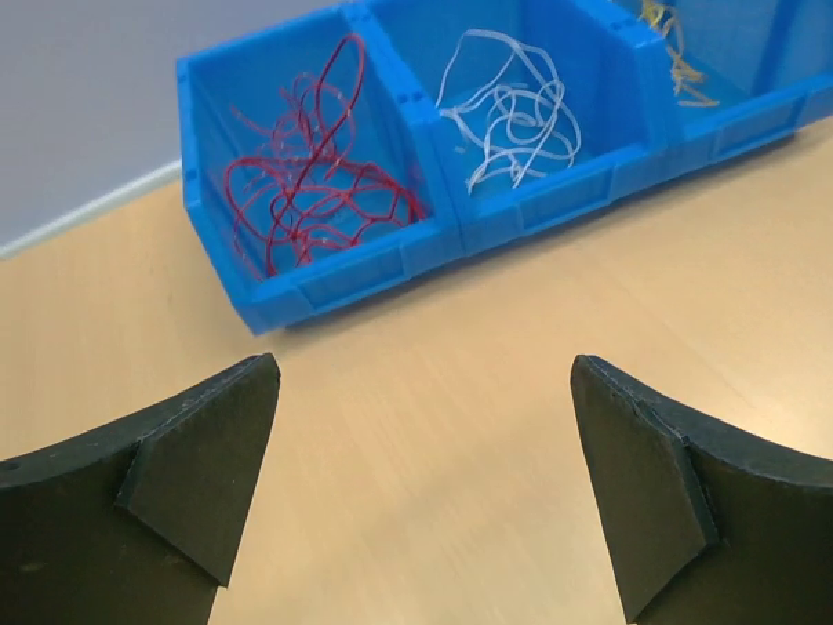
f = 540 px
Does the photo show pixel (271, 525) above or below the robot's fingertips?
Below.
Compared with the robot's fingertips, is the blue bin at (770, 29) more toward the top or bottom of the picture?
Top.
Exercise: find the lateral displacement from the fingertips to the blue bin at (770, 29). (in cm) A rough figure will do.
Right by 26 centimeters.
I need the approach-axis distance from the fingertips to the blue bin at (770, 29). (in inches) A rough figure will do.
Roughly 14 inches.
